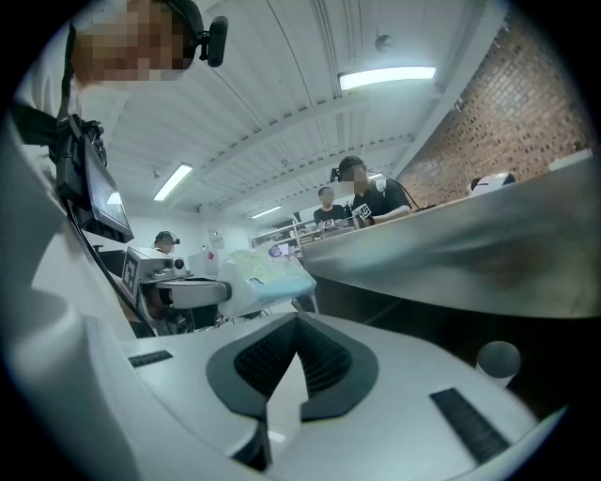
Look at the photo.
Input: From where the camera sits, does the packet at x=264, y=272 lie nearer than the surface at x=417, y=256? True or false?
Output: False.
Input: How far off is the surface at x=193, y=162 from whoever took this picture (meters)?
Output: Approximately 2.111m.
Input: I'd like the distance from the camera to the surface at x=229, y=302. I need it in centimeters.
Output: Approximately 16.7cm.
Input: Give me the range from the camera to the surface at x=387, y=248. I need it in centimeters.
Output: Approximately 11.7cm.
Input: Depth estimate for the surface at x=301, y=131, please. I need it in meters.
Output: Approximately 2.159m.
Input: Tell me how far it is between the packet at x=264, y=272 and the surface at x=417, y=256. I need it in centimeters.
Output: Approximately 16.9cm.
